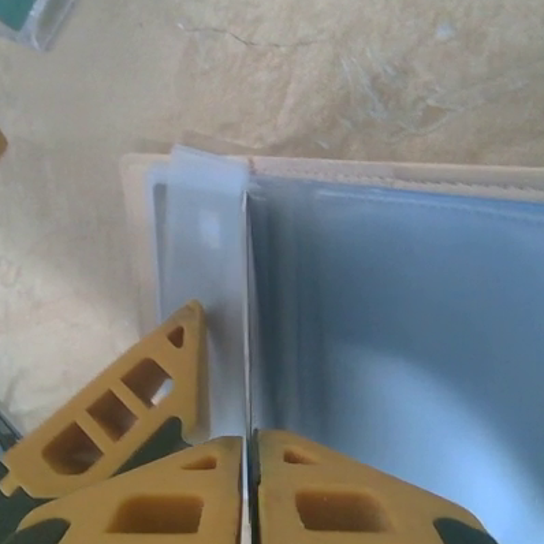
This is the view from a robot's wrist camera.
Q1. Sideways adjustment for the card holder at [457, 341]? Roughly is fine. Reply in plain English.
A1. About 4cm to the right, I think.

Q2. Does the hand have to go higher or lower in its camera image to point at the card holder at [457, 341]? Reply in plain English.
A2. Go up to aim at the card holder at [457, 341].

